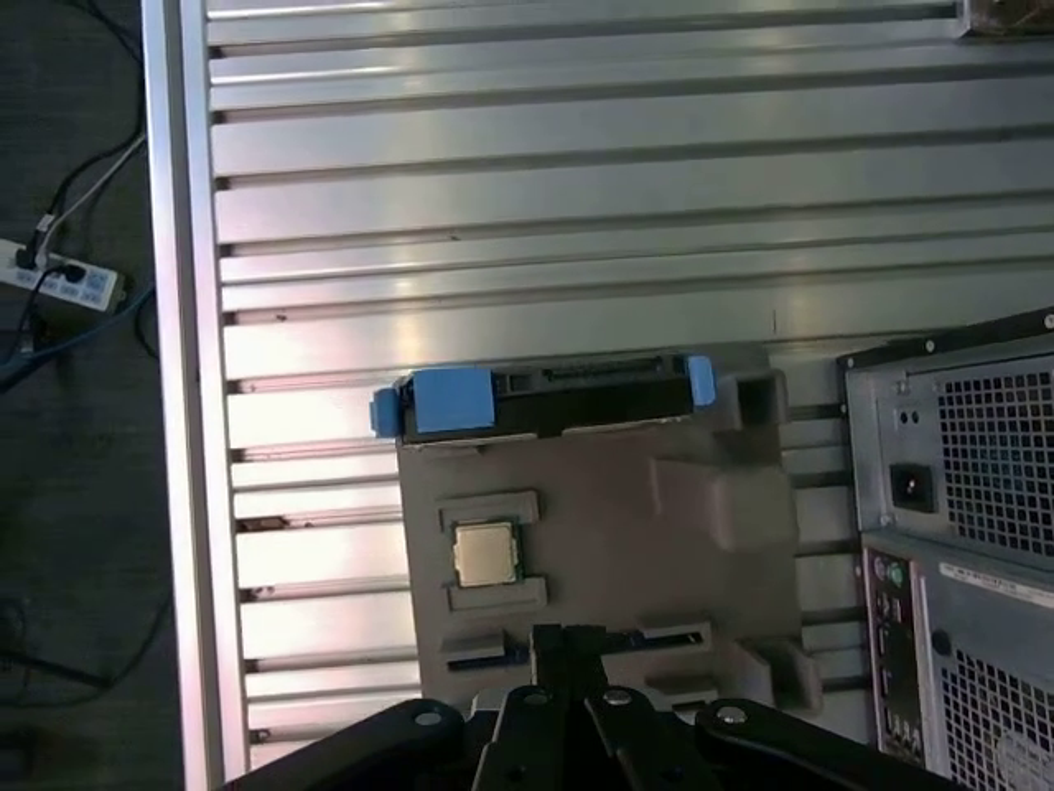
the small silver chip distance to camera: 13.9 inches.
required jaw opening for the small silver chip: 1.3 inches.
